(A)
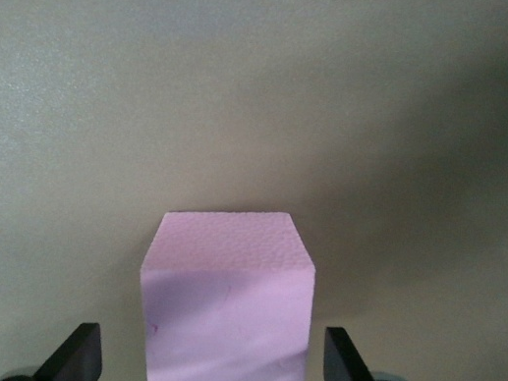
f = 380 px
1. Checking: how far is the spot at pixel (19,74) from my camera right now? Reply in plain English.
About 6.3 inches.
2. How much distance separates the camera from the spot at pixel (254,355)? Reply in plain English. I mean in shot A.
The depth is 5.3 inches.
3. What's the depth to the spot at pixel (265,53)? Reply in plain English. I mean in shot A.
I'd say 6.6 inches.
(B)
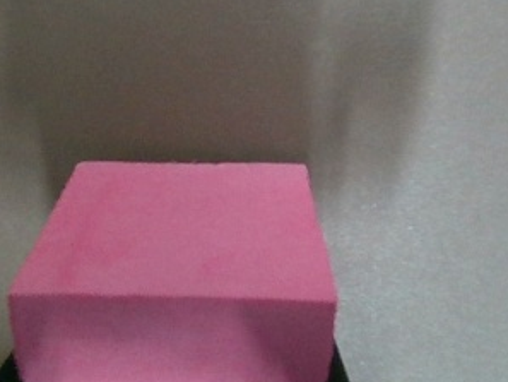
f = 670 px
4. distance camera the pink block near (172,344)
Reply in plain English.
About 4.7 inches from the camera.
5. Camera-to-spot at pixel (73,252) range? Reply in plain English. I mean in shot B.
Somewhere near 5.0 inches.
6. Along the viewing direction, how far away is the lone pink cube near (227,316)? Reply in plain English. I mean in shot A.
5.1 inches or so.
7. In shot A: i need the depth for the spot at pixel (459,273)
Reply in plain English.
7.9 inches from the camera.
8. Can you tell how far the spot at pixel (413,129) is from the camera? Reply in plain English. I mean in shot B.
About 6.8 inches from the camera.
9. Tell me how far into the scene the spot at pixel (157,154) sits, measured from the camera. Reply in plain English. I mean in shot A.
That's 6.8 inches.
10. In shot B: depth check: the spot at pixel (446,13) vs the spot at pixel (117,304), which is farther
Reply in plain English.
It would be the spot at pixel (446,13).
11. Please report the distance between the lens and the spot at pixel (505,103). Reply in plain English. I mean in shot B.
Approximately 6.7 inches.
